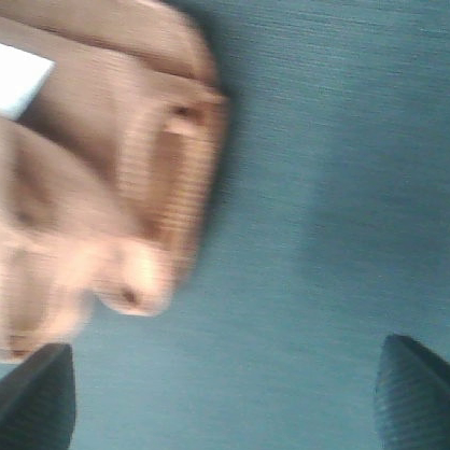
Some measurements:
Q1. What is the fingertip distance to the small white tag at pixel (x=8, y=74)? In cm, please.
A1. about 16.6 cm

